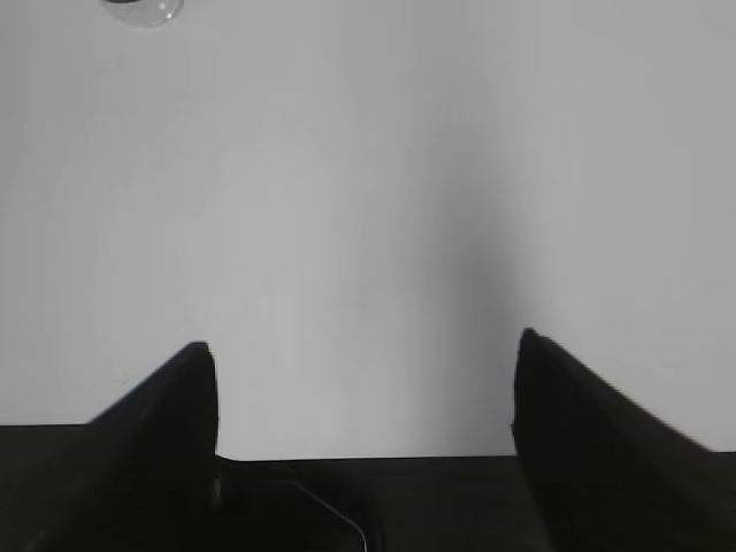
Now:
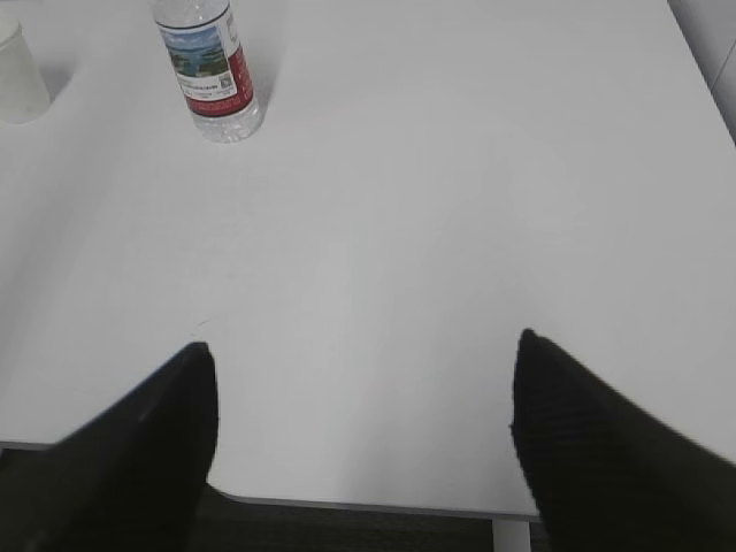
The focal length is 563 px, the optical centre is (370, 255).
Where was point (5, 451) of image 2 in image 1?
[2, 428]
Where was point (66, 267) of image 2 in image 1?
[4, 218]
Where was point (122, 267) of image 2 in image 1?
[68, 214]
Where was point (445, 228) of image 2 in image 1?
[430, 138]
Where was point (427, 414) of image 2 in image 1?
[419, 365]
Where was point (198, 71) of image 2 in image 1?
out of view
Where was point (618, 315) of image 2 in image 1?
[616, 239]
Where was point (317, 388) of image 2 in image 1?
[306, 344]
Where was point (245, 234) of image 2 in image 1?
[200, 160]
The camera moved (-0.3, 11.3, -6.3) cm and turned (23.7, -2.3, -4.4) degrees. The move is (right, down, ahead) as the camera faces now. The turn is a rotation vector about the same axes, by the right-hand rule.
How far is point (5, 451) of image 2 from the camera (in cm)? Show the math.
In image 1: (2, 428)
Lens distortion: small
With the camera's turn undone = (2, 428) rotated by (-23.7, 2.3, 4.4) degrees = (-74, 690)
Parallax in y = 690 - 451 = 239 px
Pixels from centre = 690 - 255 = 435 px
Depth = (focal length * move down - pixels from centre * move ahead) / parallax = (563 * 11.3 - 435 * (-6.3)) / 239 = (6361.9 - (-2740.5)) / 239 = 9102.4 / 239 = 38.1 cm
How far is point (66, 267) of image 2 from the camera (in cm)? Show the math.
In image 1: (4, 218)
Lens distortion: small
With the camera's turn undone = (4, 218) rotated by (-23.7, 2.3, 4.4) degrees = (13, 428)
Parallax in y = 428 - 267 = 161 px
Pixels from centre = 428 - 255 = 173 px
Depth = (focal length * move down - pixels from centre * move ahead) / parallax = (563 * 11.3 - 173 * (-6.3)) / 161 = (6361.9 - (-1089.9)) / 161 = 7451.8 / 161 = 46.3 cm
